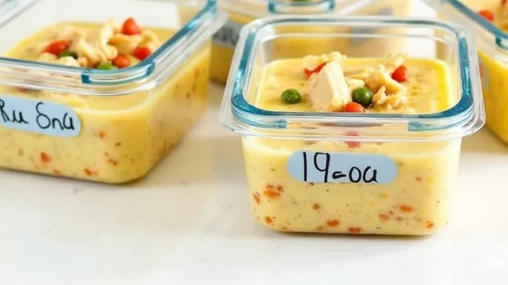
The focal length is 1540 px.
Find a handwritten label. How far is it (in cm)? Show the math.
Pixel: (341, 167)
Opposite edges: (287, 165), (398, 170)
Size in pixels = sqrt((398 - 287)^2 + (170 - 165)^2) = 111 px
Real size: about 5.9 cm
Depth = focal length * real size / size in pixels = 1540 * 5.9 / 111 = 81.9 cm
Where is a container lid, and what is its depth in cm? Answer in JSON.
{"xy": [80, 6], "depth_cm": 101.2}
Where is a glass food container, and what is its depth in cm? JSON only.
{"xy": [73, 92], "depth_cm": 87.8}
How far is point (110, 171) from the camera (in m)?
0.887
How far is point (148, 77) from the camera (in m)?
0.881
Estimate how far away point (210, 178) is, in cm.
90.3
